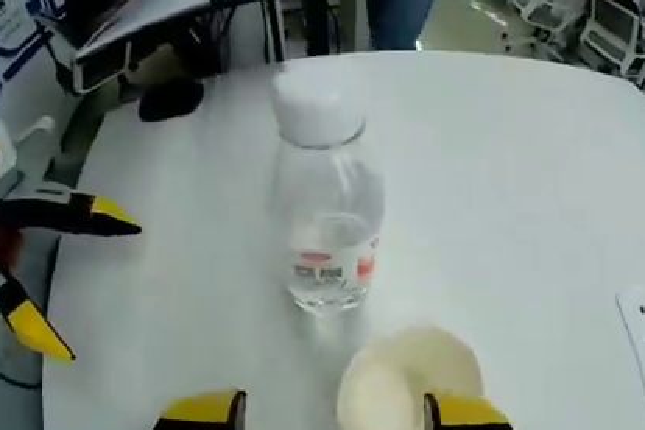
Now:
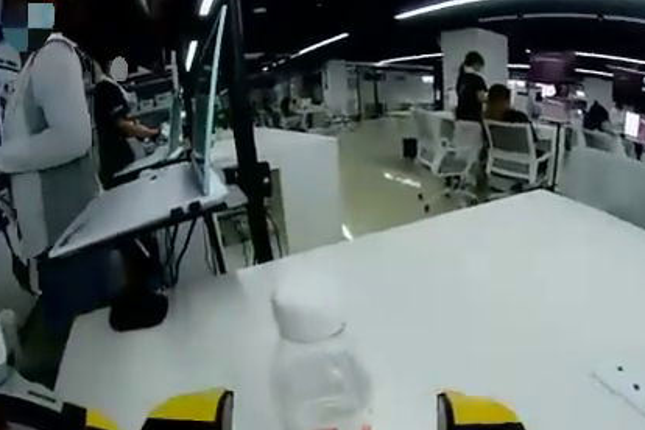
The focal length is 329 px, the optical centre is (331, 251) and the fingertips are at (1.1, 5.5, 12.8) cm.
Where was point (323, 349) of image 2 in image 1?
[332, 158]
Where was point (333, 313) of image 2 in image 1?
[347, 115]
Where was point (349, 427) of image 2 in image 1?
[346, 257]
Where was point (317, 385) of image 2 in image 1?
[315, 200]
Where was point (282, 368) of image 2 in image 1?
[282, 176]
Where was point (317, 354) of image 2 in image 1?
[324, 163]
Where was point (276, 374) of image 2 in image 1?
[274, 182]
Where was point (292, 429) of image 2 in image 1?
[285, 245]
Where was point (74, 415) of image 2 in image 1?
[80, 204]
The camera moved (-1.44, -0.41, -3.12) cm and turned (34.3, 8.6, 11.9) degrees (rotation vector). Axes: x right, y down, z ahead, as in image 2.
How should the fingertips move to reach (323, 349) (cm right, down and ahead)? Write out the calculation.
Same point in image 1: (332, 158)
Lens distortion: small
Corrected for the turn = (332, 158) rotated by (-34.3, -8.6, -11.9) degrees = (282, 368)
Disparity in x = 282 - 323 = -41 px
Pixels from centre = 282 - 331 = -49 px
Depth = (focal length · move right - pixels from centre · move ahead) / disparity = (329 · (-1.44) - (-49) · (-3.12)) / (-41) = (-473.76 - 152.88) / (-41) = -626.64 / (-41) = 15.3 cm
Right of the camera = (x - centre x) · depth / focal length = (323 - 331) · 15.3 / 329 = -0.4 cm
Down from the camera = (y - centre y) · depth / focal length = (349 - 251) · 15.3 / 329 = 4.6 cm
Offset = (right, down, depth) - fingertips = (-0.4, 4.6, 15.3) - (1.1, 5.5, 12.8) = (-1.5, -0.9, 2.5) cm
Between the fingers? no
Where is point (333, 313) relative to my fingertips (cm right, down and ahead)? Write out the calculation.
Same point in image 1: (347, 115)
Lens distortion: small
Corrected for the turn = (347, 115) rotated by (-34.3, -8.6, -11.9) degrees = (290, 324)
Disparity in x = 290 - 333 = -43 px
Pixels from centre = 290 - 331 = -41 px
Depth = (focal length · move right - pixels from centre · move ahead) / disparity = (329 · (-1.44) - (-41) · (-3.12)) / (-43) = (-473.76 - 127.92) / (-43) = -601.68 / (-43) = 14.0 cm
Right of the camera = (x - centre x) · depth / focal length = (333 - 331) · 14.0 / 329 = 0.1 cm
Down from the camera = (y - centre y) · depth / focal length = (313 - 251) · 14.0 / 329 = 2.6 cm
Offset = (right, down, depth) - fingertips = (0.1, 2.6, 14.0) - (1.1, 5.5, 12.8) = (-1.0, -2.9, 1.2) cm
Between the fingers? no
